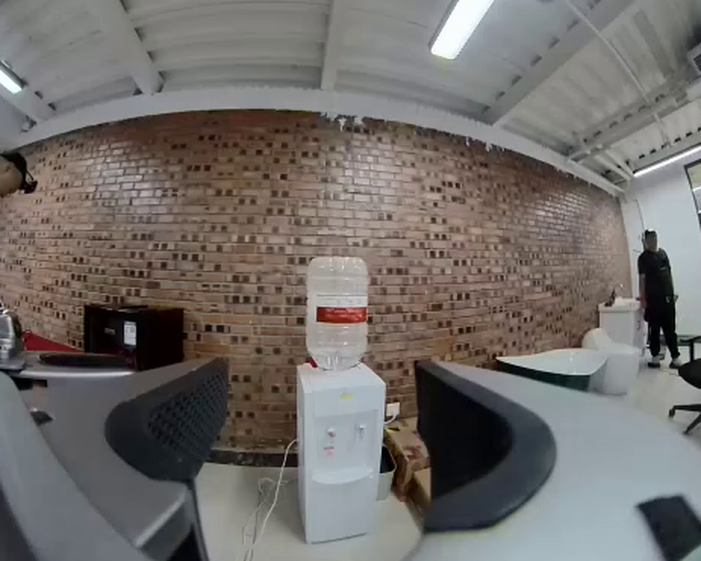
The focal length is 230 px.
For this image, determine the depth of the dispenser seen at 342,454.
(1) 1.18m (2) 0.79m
(2)
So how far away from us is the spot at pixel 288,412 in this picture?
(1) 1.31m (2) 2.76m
(1)
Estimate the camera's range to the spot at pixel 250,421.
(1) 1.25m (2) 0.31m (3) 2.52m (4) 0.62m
(1)
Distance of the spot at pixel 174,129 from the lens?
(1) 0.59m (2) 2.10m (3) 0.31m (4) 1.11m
(4)
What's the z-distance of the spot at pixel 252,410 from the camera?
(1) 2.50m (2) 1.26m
(2)
